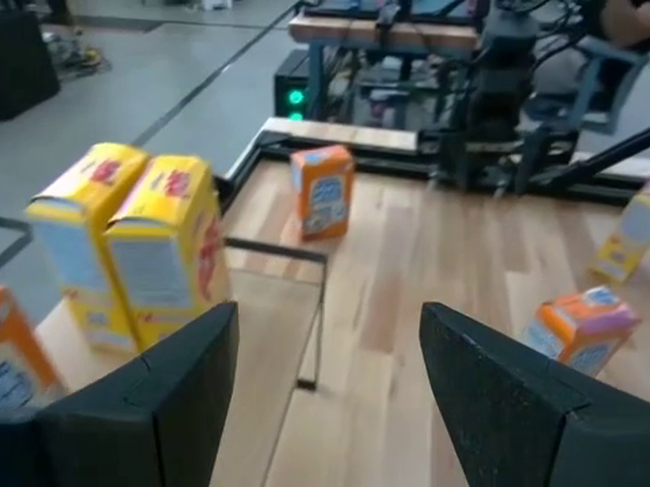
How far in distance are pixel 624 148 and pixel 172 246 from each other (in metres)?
0.718

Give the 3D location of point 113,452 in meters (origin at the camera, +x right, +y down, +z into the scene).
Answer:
(-0.023, 0.023, 0.047)

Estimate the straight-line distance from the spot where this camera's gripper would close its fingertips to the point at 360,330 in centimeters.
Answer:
41.4

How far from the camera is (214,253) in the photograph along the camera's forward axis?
276 millimetres

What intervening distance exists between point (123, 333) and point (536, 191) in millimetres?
690

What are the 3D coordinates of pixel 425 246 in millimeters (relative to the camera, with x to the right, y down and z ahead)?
(143, 5, 638)

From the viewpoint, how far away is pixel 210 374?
8.0 cm

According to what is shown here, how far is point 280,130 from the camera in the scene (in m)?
0.911

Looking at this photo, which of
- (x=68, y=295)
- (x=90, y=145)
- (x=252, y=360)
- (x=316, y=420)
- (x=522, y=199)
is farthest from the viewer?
(x=90, y=145)

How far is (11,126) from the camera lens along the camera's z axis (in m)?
2.867

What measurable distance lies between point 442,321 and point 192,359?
52mm

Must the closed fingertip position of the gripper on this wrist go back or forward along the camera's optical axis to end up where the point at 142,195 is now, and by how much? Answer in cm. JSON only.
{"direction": "forward", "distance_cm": 11.5}

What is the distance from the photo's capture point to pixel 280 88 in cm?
228.4

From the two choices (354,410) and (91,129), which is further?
(91,129)

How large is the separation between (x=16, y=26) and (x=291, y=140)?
325.1 cm

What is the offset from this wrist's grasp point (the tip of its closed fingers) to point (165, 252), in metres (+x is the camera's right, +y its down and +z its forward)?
(-0.084, -0.016, 0.108)

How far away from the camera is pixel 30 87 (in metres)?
3.106

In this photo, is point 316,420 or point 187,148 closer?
point 316,420

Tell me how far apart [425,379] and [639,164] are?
0.668 meters

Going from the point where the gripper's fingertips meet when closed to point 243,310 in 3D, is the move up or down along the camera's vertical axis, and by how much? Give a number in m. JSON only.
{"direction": "down", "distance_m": 0.031}

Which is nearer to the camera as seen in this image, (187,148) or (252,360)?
(252,360)

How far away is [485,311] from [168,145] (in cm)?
256.6

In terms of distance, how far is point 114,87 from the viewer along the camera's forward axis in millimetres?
3481

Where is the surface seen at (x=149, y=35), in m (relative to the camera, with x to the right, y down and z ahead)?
(-1.923, -2.279, 4.676)

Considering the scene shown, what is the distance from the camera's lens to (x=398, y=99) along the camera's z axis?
2.747 metres

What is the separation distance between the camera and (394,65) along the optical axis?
3.133 meters

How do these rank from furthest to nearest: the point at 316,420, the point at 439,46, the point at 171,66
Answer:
1. the point at 171,66
2. the point at 439,46
3. the point at 316,420
